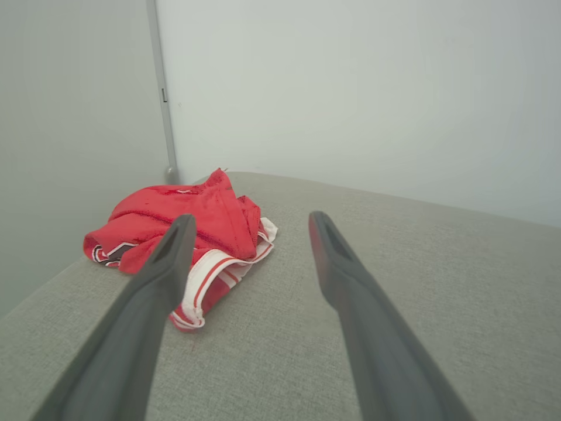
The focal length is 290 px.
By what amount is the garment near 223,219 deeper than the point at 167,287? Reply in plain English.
The camera's distance to the garment near 223,219 is greater than its distance to the point at 167,287 by 24.1 centimeters.

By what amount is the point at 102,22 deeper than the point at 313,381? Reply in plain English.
The camera's distance to the point at 102,22 is greater than its distance to the point at 313,381 by 35.4 centimeters.

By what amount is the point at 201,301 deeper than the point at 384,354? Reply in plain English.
The camera's distance to the point at 201,301 is greater than its distance to the point at 384,354 by 18.9 centimeters.

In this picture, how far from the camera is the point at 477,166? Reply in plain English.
Along the camera's viewing axis, the point at 477,166 is 59.9 centimeters out.

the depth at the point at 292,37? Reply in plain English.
The estimated depth of the point at 292,37 from the camera is 61.0 centimeters.

